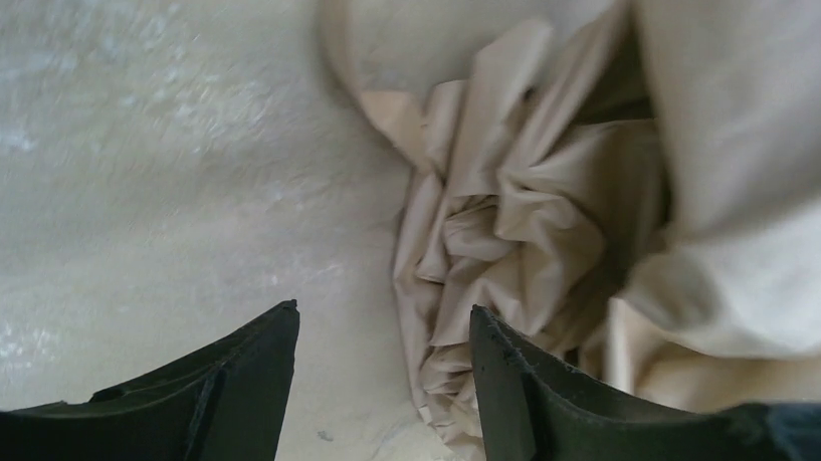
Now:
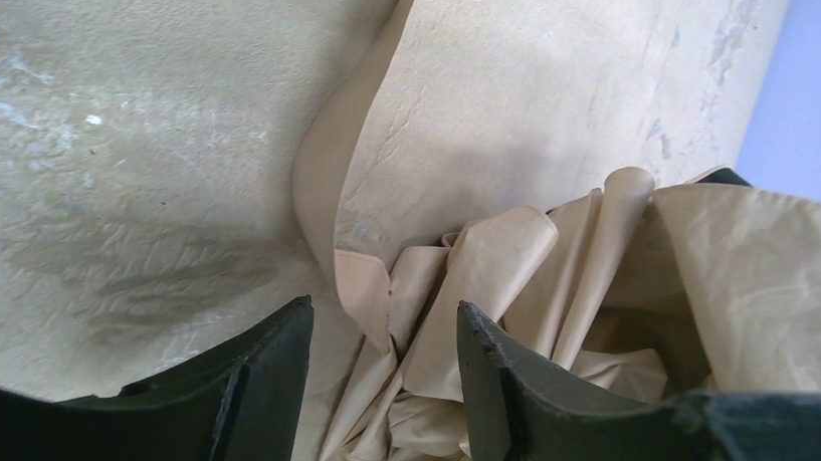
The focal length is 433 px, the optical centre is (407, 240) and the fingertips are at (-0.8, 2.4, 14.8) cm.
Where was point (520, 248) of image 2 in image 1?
[520, 49]
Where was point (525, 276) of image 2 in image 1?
[526, 71]
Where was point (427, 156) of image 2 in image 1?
[438, 5]
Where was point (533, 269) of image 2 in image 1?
[533, 64]
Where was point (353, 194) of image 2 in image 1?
[373, 48]
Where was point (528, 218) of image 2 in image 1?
[528, 26]
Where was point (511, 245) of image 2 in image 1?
[514, 49]
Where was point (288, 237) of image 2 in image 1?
[329, 89]
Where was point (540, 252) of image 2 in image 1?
[538, 48]
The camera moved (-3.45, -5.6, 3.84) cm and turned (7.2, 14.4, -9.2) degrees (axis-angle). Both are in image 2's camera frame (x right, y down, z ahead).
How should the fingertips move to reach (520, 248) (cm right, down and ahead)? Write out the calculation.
Same point in image 1: (520, 49)
Lens distortion: small
Corrected for the turn = (520, 49) rotated by (-7.2, -14.4, 9.2) degrees = (429, 127)
Shift in y = 127 - 248 = -121 px
Pixels from centre = 127 - 240 = -113 px
Depth = (focal length · move down - pixels from centre · move ahead) / shift = (433 · (-5.6) - (-113) · 3.84) / (-121) = (-2424.8 - (-433.92)) / (-121) = -1990.88 / (-121) = 16.5 cm
Right of the camera = (x - centre x) · depth / focal length = (520 - 407) · 16.5 / 433 = 4.3 cm
Down from the camera = (y - centre y) · depth / focal length = (248 - 240) · 16.5 / 433 = 0.3 cm
Offset = (right, down, depth) - fingertips = (4.3, 0.3, 16.5) - (-0.8, 2.4, 14.8) = (5.1, -2.1, 1.7) cm
Would the fingertips close on that exact spot? no
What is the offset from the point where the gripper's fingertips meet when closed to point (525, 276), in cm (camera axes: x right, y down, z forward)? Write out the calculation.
Same point in image 1: (526, 71)
Lens distortion: small
Corrected for the turn = (526, 71) rotated by (-7.2, -14.4, 9.2) degrees = (431, 148)
Shift in y = 148 - 276 = -128 px
Pixels from centre = 148 - 240 = -92 px
Depth = (focal length · move down - pixels from centre · move ahead) / shift = (433 · (-5.6) - (-92) · 3.84) / (-128) = (-2424.8 - (-353.28)) / (-128) = -2071.52 / (-128) = 16.2 cm
Right of the camera = (x - centre x) · depth / focal length = (525 - 407) · 16.2 / 433 = 4.4 cm
Down from the camera = (y - centre y) · depth / focal length = (276 - 240) · 16.2 / 433 = 1.3 cm
Offset = (right, down, depth) - fingertips = (4.4, 1.3, 16.2) - (-0.8, 2.4, 14.8) = (5.2, -1.1, 1.4) cm
Would the fingertips close on that exact spot? no
